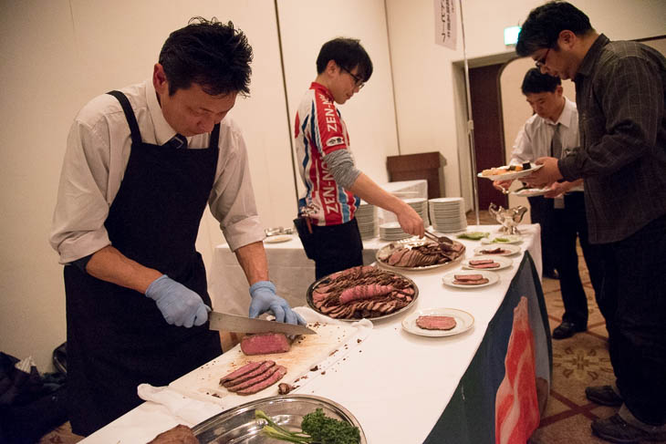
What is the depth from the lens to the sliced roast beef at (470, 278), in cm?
172.2
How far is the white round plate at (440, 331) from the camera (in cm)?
134.8
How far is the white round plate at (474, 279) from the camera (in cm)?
174.1
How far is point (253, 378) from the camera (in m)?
1.086
